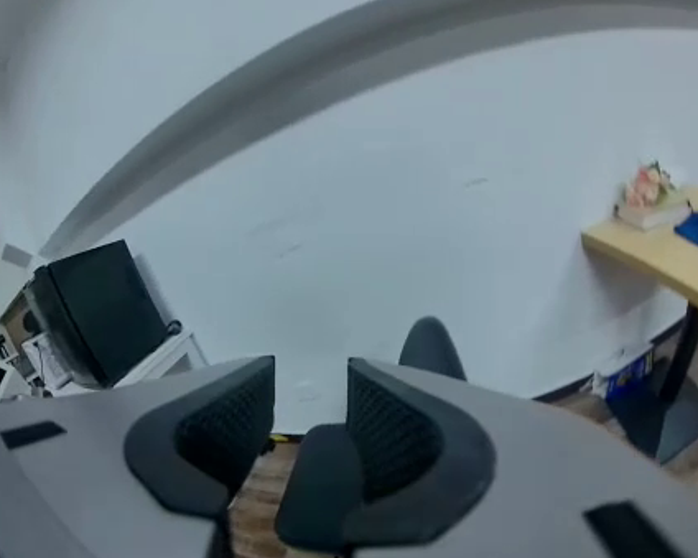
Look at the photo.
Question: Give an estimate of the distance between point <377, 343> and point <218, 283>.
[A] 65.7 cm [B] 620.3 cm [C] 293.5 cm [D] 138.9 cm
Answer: [A] 65.7 cm

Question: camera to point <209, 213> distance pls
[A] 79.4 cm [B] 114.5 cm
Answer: [A] 79.4 cm

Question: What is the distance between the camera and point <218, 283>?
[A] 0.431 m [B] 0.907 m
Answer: [B] 0.907 m

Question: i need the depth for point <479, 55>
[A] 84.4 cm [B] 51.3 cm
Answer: [B] 51.3 cm

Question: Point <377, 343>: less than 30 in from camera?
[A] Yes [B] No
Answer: [B] No

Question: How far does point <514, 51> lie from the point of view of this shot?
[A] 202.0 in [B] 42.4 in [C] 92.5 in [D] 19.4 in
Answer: [D] 19.4 in

